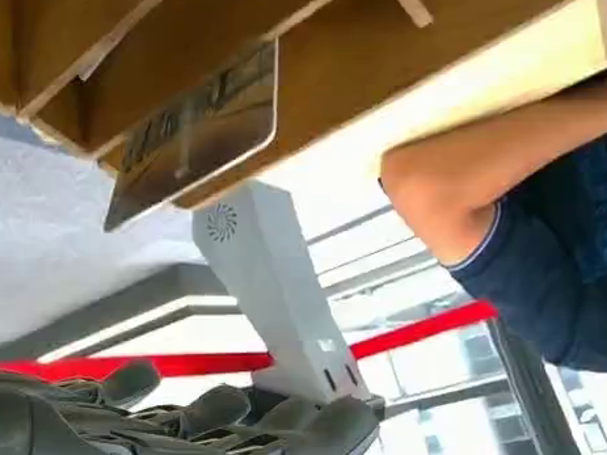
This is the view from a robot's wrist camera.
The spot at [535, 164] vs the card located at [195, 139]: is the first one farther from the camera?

Yes.

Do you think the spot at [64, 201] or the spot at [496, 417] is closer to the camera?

The spot at [64, 201].

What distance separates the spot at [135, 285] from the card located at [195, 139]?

10.8 ft.

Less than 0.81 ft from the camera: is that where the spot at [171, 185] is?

Yes.

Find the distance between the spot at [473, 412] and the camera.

10.8 ft.

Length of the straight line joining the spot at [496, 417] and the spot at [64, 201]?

8.3 ft.

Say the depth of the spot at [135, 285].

10.7 ft.

